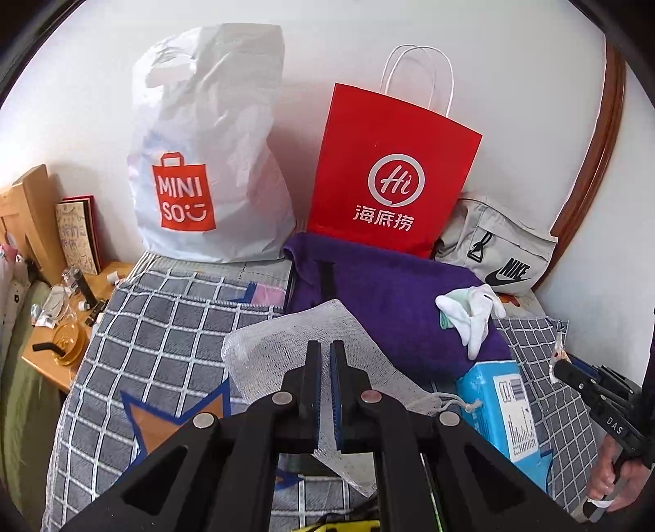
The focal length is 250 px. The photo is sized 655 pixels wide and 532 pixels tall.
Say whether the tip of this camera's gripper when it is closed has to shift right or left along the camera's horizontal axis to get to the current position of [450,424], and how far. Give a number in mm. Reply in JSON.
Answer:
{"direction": "right", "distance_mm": 38}

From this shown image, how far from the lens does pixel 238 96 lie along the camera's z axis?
188 millimetres

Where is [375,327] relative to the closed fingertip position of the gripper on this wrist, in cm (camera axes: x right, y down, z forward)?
(7.0, 2.3, 20.2)

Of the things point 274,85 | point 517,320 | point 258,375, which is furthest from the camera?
point 517,320

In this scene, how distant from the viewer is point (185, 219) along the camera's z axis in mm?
269

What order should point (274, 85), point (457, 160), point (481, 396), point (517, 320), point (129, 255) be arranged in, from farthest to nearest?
point (129, 255) → point (517, 320) → point (457, 160) → point (481, 396) → point (274, 85)

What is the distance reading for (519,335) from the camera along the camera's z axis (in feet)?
1.274

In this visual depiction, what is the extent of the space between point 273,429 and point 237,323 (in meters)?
0.251

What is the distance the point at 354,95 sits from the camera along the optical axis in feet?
0.815

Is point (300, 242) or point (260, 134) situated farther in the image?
point (300, 242)

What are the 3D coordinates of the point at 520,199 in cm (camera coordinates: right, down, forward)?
(50.1, -21.5, 46.7)

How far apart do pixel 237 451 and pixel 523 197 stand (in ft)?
2.370

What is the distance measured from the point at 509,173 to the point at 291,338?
0.605 meters

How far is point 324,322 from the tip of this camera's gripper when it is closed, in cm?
2.5

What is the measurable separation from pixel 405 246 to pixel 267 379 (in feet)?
1.169

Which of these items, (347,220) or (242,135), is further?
(347,220)

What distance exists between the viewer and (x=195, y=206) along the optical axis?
0.847 feet

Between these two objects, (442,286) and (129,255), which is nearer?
(442,286)

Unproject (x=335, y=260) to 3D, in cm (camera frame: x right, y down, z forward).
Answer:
(1.9, -4.0, 40.7)

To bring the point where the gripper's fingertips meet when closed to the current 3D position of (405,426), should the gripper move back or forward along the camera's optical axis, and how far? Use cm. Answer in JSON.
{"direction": "back", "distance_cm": 7.0}

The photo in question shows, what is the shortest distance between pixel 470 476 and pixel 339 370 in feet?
0.203

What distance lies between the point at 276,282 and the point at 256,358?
0.795 ft

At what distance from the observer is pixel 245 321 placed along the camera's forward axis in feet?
0.991

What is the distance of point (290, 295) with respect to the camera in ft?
1.061

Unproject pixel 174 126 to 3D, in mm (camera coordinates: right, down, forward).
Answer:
(-153, -163, 187)

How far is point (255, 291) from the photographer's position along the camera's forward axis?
0.338 m

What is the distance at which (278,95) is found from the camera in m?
0.217
